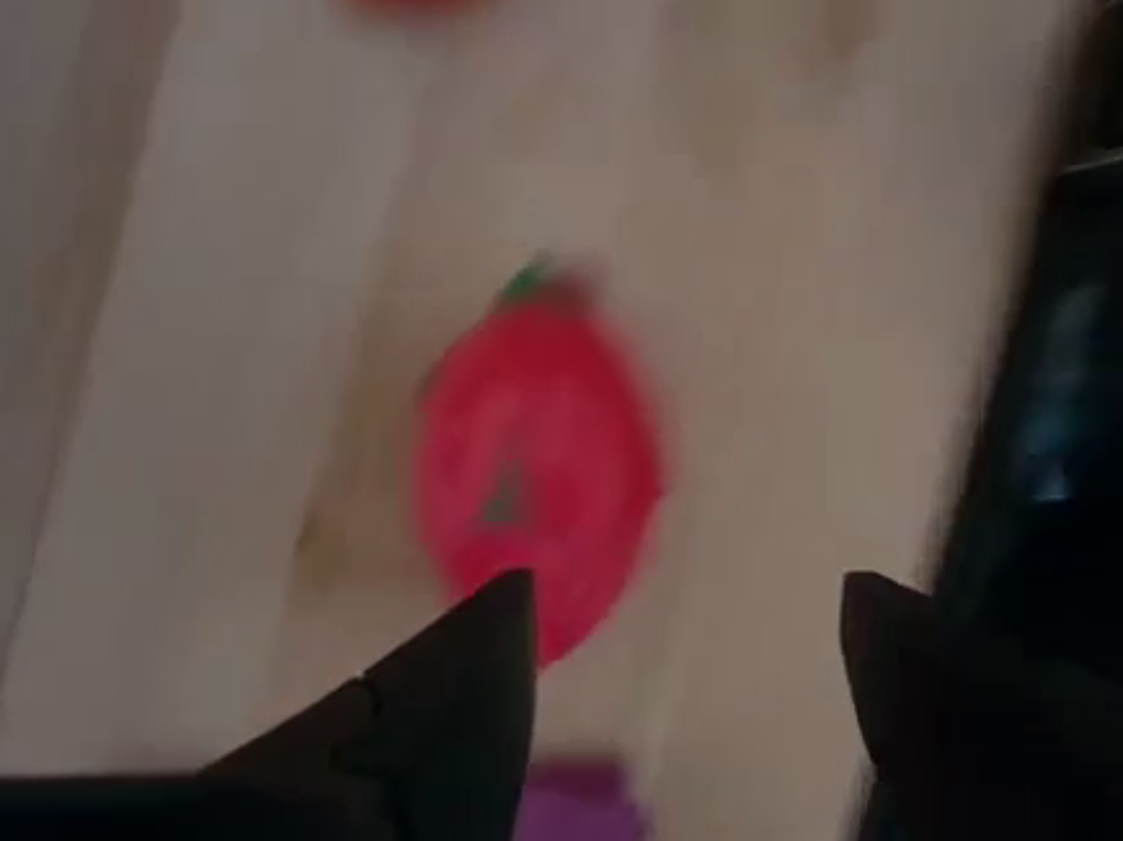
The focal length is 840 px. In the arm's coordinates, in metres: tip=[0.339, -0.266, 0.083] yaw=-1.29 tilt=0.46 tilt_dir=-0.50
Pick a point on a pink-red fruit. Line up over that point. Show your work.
Pink-red fruit: at (535, 486)
Spot straight below the gripper: (589, 571)
Error right in the picture ≈ -0.010 m
Error up in the picture ≈ 0.016 m
Picture right, in the arm's axes = (cos(yaw), sin(yaw)) = (cos(-1.29), sin(-1.29)) = (0.277, -0.961)
Picture up, in the arm's axes = (-sin(yaw), cos(yaw)) = (0.961, 0.277)
Move = error right × picture right + error up × picture up = -0.010 × (0.277, -0.961) + 0.016 × (0.961, 0.277) = (0.013, 0.014) m
Target = tip + move = (0.339, -0.266) + (0.013, 0.014) = (0.352, -0.252) m
Length of the move = √(0.013² + 0.014²) = 0.019 m
Lined up before the move (within 0.02 m)? 0.019 < 0.02, so yes
